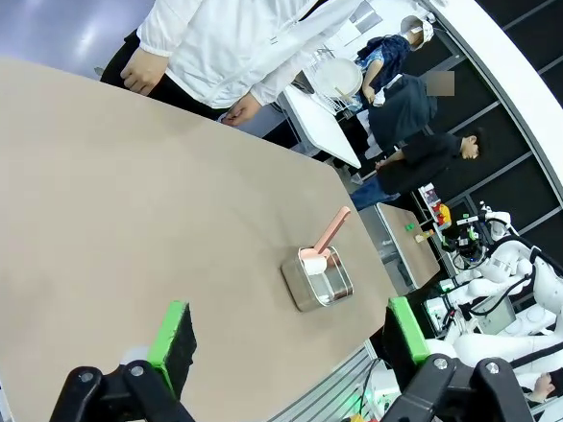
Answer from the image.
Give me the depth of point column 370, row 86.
Around 2.058 metres.
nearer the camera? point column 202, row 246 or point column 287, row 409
The nearer one is point column 202, row 246.
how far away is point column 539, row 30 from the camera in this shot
About 3.069 metres from the camera.
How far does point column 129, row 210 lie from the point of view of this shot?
About 0.451 metres.
